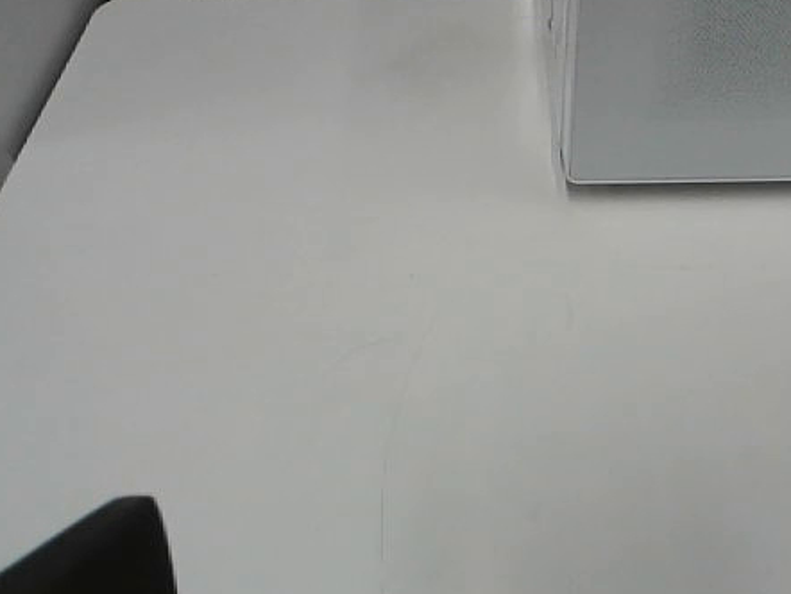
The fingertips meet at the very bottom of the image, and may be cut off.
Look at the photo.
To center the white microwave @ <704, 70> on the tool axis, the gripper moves 0.11 metres to the right and 0.04 metres up.
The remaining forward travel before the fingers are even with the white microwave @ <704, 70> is 0.40 metres.
